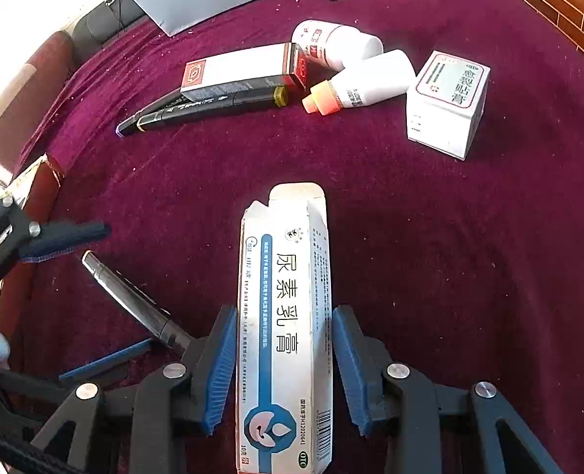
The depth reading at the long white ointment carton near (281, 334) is ninety-nine millimetres.
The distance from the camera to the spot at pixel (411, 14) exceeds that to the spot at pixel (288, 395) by one hundred ten millimetres.
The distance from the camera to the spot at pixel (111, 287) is one hundred sixty-five millimetres.
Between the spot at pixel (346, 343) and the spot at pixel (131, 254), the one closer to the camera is the spot at pixel (346, 343).
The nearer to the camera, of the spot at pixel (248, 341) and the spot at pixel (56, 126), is the spot at pixel (248, 341).
